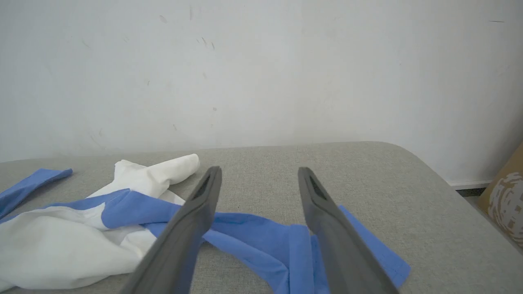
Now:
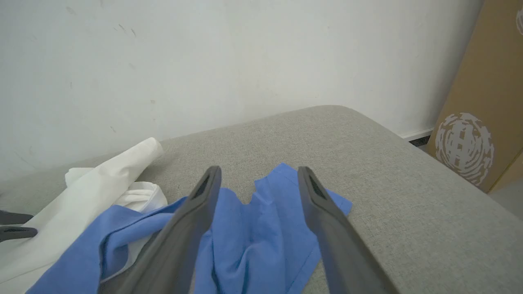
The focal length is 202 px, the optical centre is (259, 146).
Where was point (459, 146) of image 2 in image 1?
[517, 208]
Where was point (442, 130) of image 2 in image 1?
[500, 186]
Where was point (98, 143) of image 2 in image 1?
[158, 136]
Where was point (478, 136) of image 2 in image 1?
out of view
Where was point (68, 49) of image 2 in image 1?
[153, 53]
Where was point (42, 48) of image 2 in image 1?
[131, 48]
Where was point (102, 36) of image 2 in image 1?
[185, 46]
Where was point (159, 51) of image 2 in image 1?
[231, 66]
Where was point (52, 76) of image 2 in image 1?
[134, 73]
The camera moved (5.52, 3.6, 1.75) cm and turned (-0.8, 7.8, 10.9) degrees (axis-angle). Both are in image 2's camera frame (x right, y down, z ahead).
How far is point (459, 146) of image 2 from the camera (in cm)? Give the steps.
Match in image 1: (517, 208)
Lens distortion: too large to triangulate
Depth by eye ≈ 62.3 cm
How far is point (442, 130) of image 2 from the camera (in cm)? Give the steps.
Match in image 1: (500, 186)
Lens distortion: too large to triangulate
Depth by eye ≈ 66.9 cm
